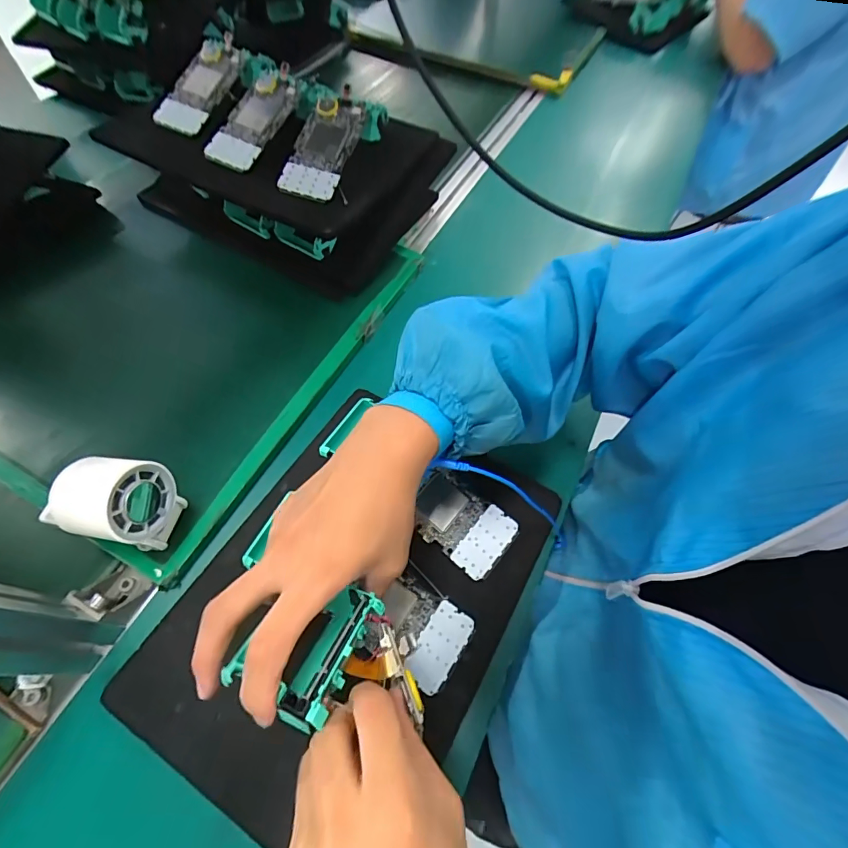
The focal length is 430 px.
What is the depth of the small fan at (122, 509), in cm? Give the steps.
Edge pixels: (51, 485), (181, 515)
Real size ~ 10.8 cm
Size in the image = sqrt((181 - 51)**2 + (515 - 485)**2) = 133 px
Distance from the camera = focal length * real size / size in the image = 430 * 10.8 / 133 = 34.9 cm
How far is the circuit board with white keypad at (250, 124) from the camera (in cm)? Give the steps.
Edge pixels: (287, 64), (216, 162)
Real size ~ 14.1 cm
Size in the image = sqrt((287 - 216)**2 + (162 - 64)**2) = 121 px
Distance from the camera = focal length * real size / size in the image = 430 * 14.1 / 121 = 50.1 cm
